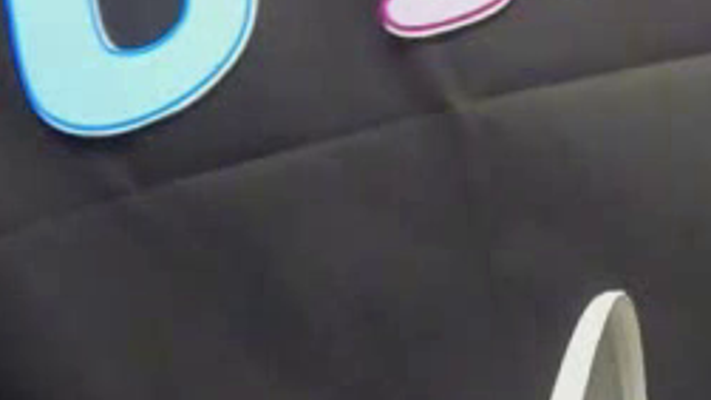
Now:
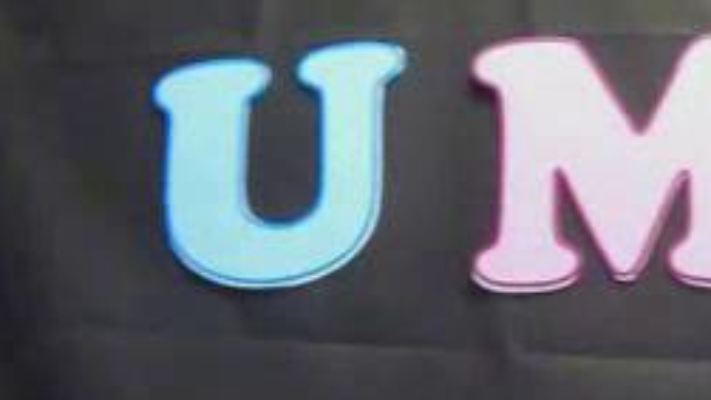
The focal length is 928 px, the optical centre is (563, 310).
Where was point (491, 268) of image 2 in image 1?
[406, 12]
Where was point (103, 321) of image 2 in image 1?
out of view
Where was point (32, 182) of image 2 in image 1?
out of view
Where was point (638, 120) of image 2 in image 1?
out of view
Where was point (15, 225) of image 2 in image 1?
out of view
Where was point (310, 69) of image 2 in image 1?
out of view
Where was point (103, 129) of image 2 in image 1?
out of view
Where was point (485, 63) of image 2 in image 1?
out of view
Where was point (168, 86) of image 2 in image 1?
out of view
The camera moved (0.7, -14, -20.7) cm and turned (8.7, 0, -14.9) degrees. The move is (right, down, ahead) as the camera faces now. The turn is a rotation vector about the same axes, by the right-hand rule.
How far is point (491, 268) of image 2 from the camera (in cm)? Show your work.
Same point in image 1: (406, 12)
Lens distortion: too large to triangulate
Depth by eye ≈ 99.4 cm
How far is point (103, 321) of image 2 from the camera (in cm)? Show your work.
Same point in image 1: out of view, so can't triangulate
Depth by eye ≈ 105.0 cm
